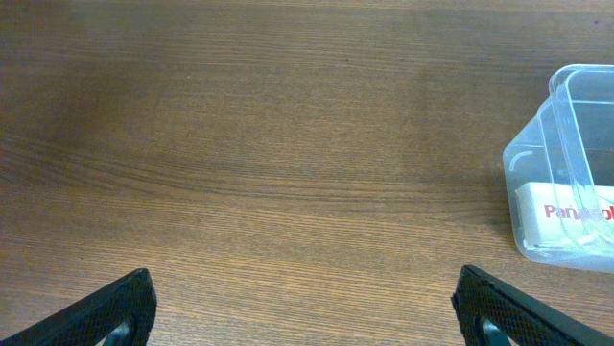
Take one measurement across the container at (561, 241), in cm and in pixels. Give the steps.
Real size ≈ 15.9 cm
Edge pixels: (558, 71), (558, 265)
Apparent size = 265 - 71 = 194 px
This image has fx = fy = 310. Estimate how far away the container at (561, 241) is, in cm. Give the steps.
Depth = focal length * real size / apparent size = 310 * 15.9 / 194 = 25.4 cm
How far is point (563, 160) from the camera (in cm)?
23.4
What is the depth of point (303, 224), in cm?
29.4
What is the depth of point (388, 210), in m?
0.29
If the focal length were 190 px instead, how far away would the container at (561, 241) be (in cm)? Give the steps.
Depth = focal length * real size / apparent size = 190 * 15.9 / 194 = 15.6 cm
